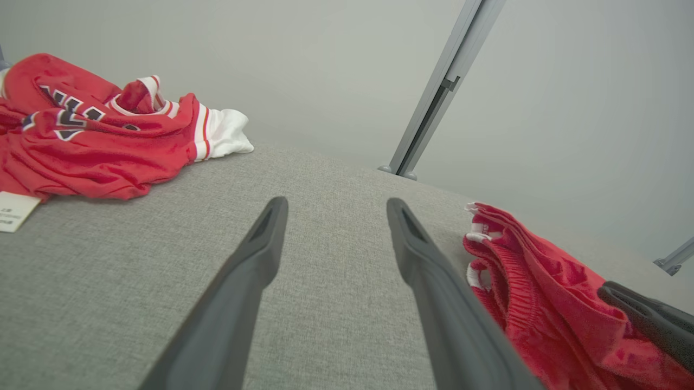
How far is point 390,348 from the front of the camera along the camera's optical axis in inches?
6.97

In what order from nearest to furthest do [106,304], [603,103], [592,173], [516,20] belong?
[106,304]
[516,20]
[603,103]
[592,173]

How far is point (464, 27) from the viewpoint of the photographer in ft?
1.794

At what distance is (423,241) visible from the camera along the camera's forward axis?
81 mm

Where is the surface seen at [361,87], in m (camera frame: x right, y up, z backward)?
(0.033, 0.231, -0.612)

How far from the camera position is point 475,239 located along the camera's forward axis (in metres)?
0.255

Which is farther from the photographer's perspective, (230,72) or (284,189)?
(230,72)

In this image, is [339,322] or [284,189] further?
[284,189]

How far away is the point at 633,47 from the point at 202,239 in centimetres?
89.1

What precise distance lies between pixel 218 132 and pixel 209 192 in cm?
9.5

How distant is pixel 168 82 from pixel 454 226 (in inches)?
27.20

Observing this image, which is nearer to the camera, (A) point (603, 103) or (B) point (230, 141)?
(B) point (230, 141)

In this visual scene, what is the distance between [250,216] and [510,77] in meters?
0.645

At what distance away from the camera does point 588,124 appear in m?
0.643

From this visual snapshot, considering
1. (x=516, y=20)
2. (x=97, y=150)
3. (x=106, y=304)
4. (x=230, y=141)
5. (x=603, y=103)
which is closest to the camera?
(x=106, y=304)

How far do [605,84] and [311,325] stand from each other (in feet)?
2.698

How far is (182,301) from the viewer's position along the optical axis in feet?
0.532

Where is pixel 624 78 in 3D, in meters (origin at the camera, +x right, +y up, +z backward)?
(0.645, 0.254, -0.580)

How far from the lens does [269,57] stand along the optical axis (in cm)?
58.2

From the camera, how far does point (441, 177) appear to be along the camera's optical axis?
0.742 metres

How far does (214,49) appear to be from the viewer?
575 mm

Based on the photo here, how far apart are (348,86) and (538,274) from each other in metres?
0.531

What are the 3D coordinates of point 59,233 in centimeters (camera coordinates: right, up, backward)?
(-19.8, -3.2, -17.2)
